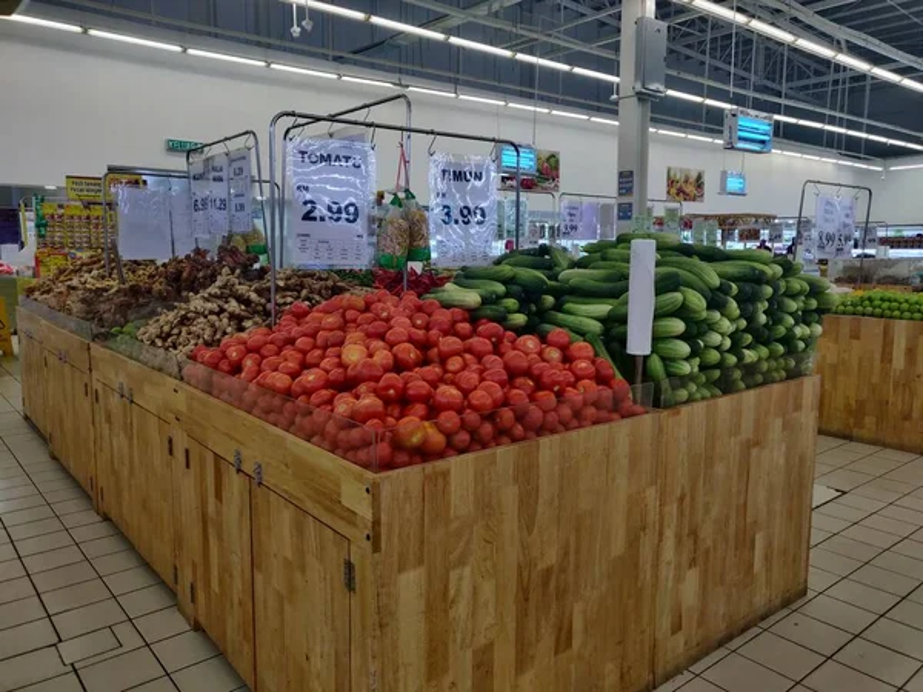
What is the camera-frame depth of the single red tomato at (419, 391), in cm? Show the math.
Opposite edges: (405, 391), (432, 391)
Physical size across the view ~ 8.4 cm
Size in the image = 432 - 405 = 27 px
Focal length ~ 710 px
Depth = focal length * physical size / size in the image = 710 * 8.4 / 27 = 220.9 cm
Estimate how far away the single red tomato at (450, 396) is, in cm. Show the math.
Opposite edges: (432, 399), (464, 399)
Physical size across the view ~ 9.5 cm
Size in the image = 464 - 432 = 32 px
Depth = focal length * physical size / size in the image = 710 * 9.5 / 32 = 210.8 cm
